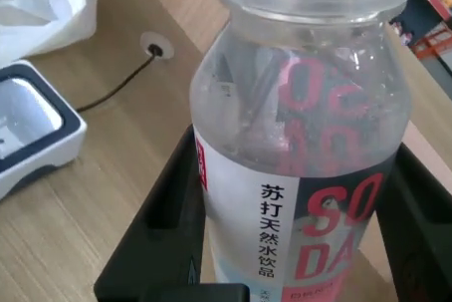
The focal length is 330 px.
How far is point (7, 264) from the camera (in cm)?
28.3
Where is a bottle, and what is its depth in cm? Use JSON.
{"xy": [303, 165], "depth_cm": 7.6}
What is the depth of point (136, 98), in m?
0.449
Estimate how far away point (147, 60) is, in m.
0.498
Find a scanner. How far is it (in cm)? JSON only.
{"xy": [4, 130], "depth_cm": 27.6}
